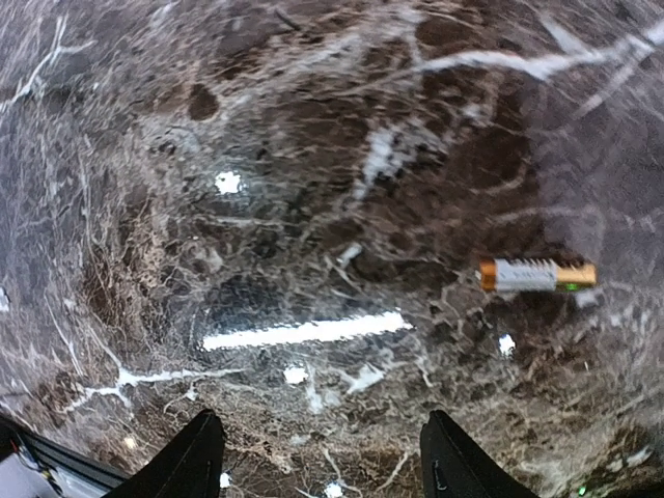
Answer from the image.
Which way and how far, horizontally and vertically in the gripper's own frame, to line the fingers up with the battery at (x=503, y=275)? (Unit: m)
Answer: The gripper should go 0.060 metres to the right and 0.033 metres up.
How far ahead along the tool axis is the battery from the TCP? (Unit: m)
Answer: Approximately 0.031 metres.
